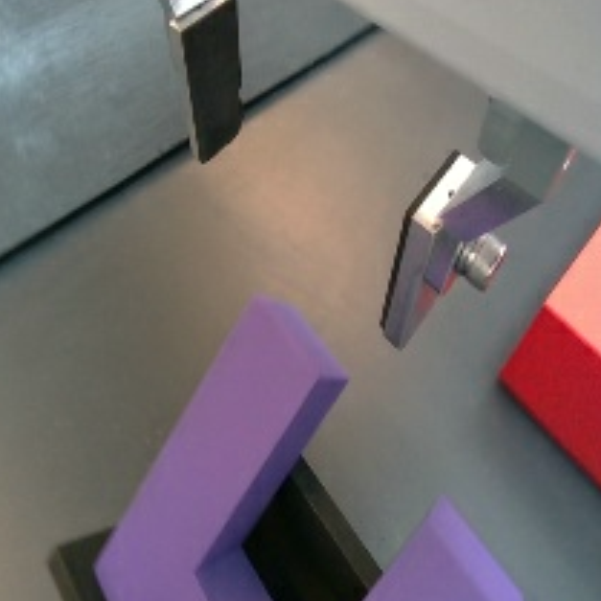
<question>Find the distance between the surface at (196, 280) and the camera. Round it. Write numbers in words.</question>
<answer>Twenty-six centimetres</answer>
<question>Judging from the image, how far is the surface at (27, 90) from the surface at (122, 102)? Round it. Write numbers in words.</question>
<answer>Five centimetres</answer>
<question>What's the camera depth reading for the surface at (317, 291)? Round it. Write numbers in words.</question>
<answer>Twenty-six centimetres</answer>
